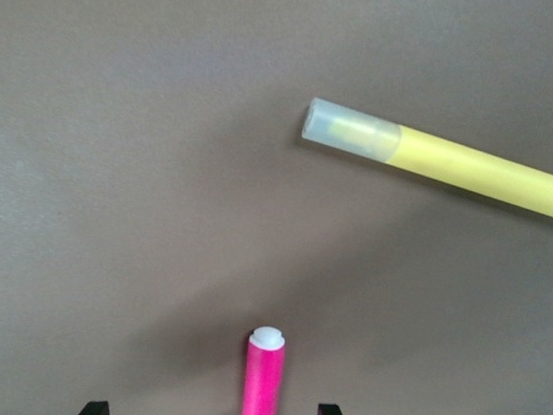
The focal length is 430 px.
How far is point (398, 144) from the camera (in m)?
0.164
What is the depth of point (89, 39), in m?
0.159
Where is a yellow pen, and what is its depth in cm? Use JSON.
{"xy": [347, 129], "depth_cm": 16.2}
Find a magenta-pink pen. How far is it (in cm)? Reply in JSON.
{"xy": [266, 343], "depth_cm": 18.4}
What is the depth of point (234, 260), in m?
0.183
